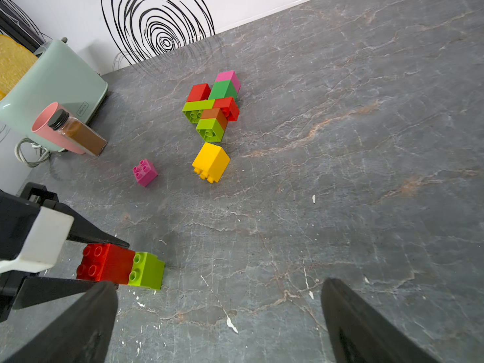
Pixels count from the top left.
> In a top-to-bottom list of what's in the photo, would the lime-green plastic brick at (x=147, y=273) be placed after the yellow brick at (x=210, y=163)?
Yes
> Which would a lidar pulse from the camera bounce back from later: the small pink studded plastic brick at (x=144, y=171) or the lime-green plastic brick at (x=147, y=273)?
The small pink studded plastic brick
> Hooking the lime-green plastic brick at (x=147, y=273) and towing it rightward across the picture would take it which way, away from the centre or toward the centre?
Toward the centre
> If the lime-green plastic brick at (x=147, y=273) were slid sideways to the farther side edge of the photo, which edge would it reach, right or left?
Right
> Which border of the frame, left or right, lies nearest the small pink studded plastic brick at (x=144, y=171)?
Left
